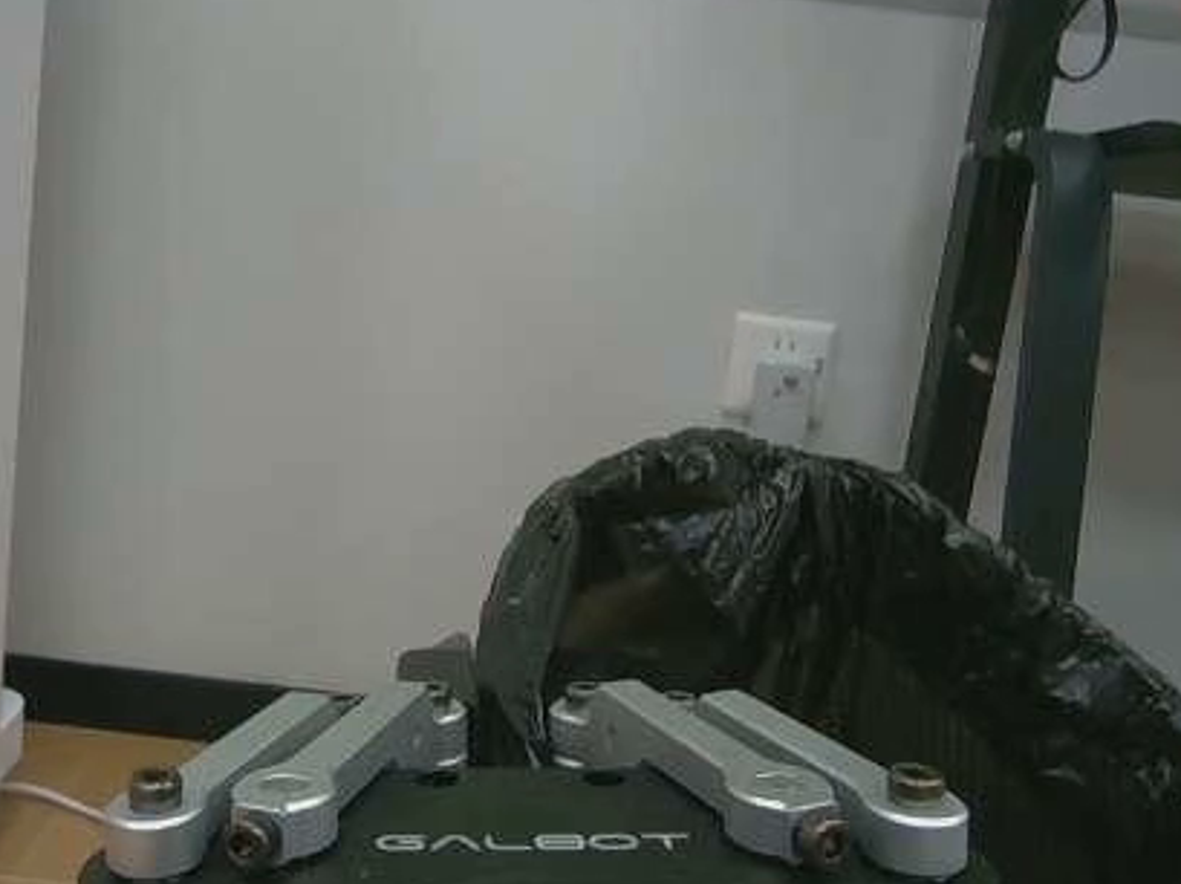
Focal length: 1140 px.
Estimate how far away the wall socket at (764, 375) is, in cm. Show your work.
Actual size ~ 7.6 cm
Edge pixels: (729, 370), (823, 385)
Apparent size = sqrt((823 - 729)**2 + (385 - 370)**2) = 95 px
Distance = focal length * actual size / apparent size = 1140 * 7.6 / 95 = 91.2 cm
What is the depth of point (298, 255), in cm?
94.4
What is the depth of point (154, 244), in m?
0.944
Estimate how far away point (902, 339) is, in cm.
94.7
